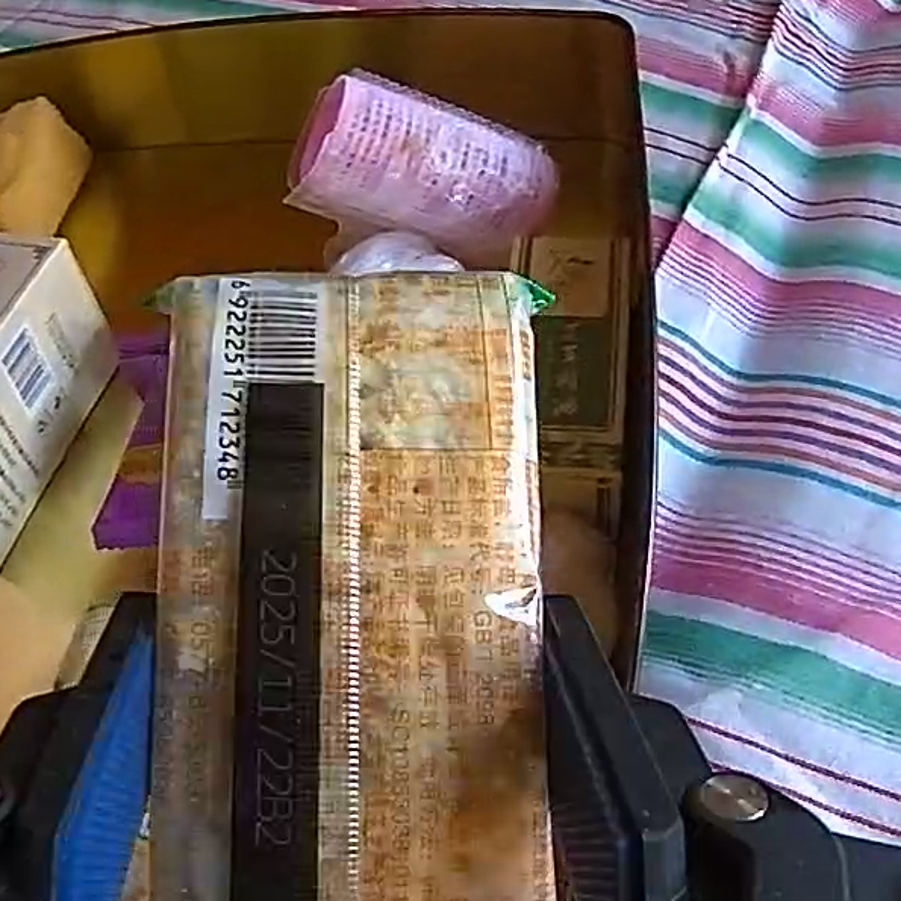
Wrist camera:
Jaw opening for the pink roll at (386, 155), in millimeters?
34 mm.

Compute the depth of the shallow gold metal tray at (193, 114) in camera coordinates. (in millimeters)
324 mm.

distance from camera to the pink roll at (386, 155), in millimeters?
224 mm.

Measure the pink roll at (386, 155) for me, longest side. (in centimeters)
6.5 cm.

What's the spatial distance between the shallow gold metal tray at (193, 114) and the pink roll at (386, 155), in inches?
5.0 in.

